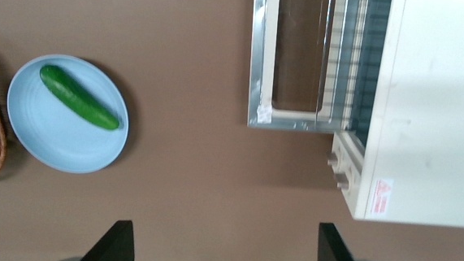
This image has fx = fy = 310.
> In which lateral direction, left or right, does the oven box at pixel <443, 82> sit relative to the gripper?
Should be right.
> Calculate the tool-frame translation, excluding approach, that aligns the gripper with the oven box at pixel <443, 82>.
The gripper should go 0.225 meters to the right and 0.064 meters up.
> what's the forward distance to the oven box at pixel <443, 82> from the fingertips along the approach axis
Roughly 0.207 meters.
